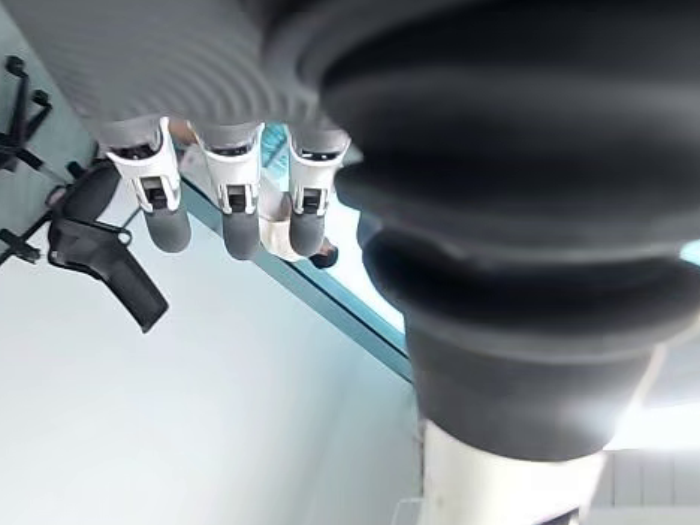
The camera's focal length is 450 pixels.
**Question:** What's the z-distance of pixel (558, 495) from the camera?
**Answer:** About 3.1 in.

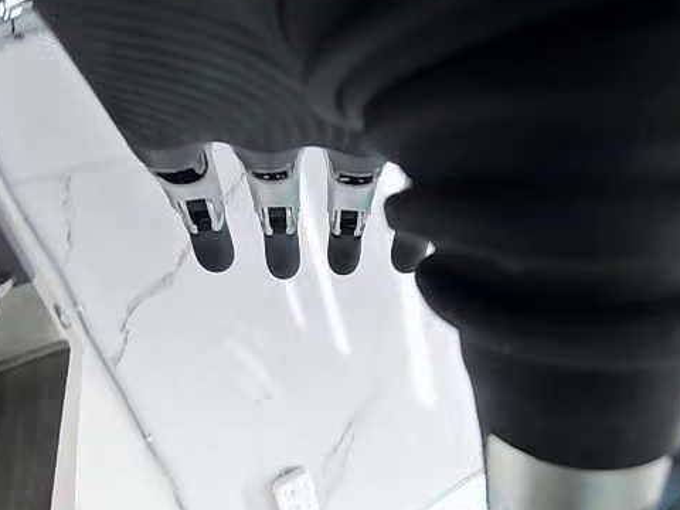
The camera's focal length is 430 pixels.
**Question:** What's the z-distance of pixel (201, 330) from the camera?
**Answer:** About 22.8 in.

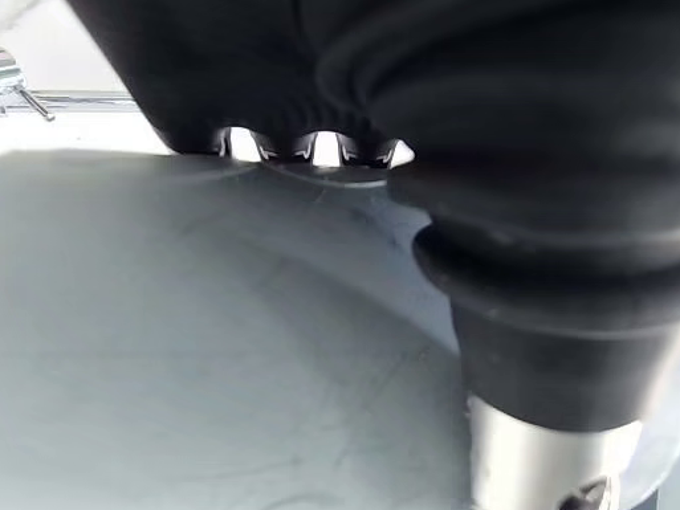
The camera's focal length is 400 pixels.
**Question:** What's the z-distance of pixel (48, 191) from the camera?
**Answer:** About 3.4 in.

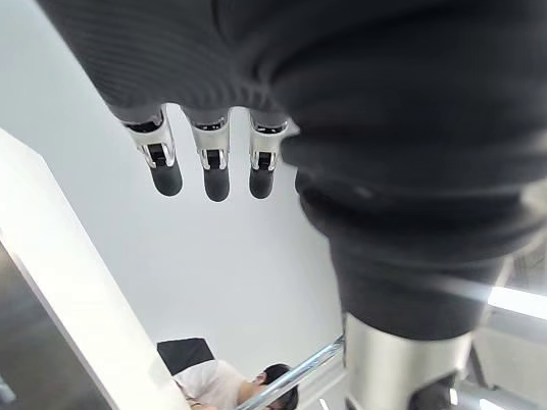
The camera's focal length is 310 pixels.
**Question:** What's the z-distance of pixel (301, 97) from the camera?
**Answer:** About 2.5 in.

